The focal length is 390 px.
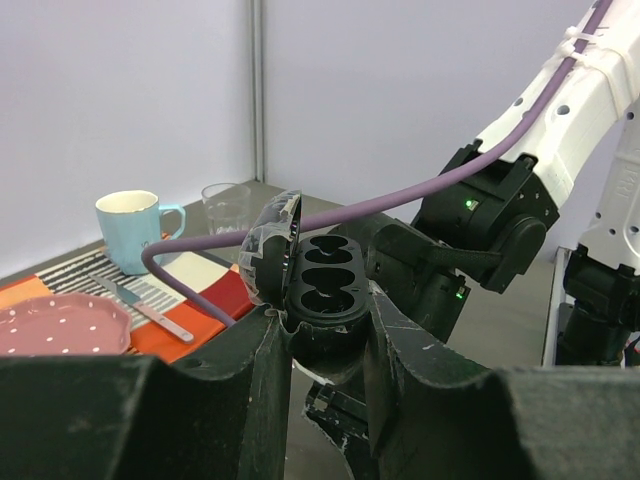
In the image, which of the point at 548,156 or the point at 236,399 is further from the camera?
the point at 548,156

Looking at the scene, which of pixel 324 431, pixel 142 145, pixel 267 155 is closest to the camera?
pixel 324 431

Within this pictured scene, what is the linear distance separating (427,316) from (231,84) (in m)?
0.804

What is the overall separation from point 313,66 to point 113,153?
45.4 cm

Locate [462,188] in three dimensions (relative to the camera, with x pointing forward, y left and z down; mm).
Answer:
(272, -96, -36)

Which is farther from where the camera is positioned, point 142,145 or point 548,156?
point 142,145

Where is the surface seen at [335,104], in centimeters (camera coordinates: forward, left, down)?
(87.1, -2.3, -30.4)

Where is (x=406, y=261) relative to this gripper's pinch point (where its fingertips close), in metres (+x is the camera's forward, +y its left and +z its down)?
(0.093, -0.049, -0.006)

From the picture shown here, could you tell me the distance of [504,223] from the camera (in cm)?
24.8

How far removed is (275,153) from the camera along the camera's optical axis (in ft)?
3.327

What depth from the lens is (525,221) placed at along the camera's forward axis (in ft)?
0.803

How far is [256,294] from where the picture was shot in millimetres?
118

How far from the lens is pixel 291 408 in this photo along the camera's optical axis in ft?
1.318

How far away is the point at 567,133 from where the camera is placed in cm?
24.9

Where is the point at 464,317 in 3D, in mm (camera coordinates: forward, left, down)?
(550, -197, 108)

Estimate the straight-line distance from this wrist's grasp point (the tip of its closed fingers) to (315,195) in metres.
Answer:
0.857

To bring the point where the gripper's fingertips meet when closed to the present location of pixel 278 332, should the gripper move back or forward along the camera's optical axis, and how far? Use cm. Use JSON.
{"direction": "back", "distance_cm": 5.2}

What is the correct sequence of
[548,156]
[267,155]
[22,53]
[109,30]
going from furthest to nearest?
[267,155]
[109,30]
[22,53]
[548,156]

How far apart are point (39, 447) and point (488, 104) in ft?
2.609

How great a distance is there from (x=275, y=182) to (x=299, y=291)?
3.138ft

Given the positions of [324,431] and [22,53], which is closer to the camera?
[324,431]

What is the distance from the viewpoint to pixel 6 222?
0.585 meters

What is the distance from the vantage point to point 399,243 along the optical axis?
9.25 inches

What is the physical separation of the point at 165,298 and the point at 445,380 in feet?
1.776

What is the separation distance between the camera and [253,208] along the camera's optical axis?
85.1cm

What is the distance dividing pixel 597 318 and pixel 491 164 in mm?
301

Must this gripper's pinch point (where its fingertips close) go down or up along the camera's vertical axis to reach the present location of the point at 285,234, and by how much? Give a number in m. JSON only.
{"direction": "up", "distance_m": 0.021}
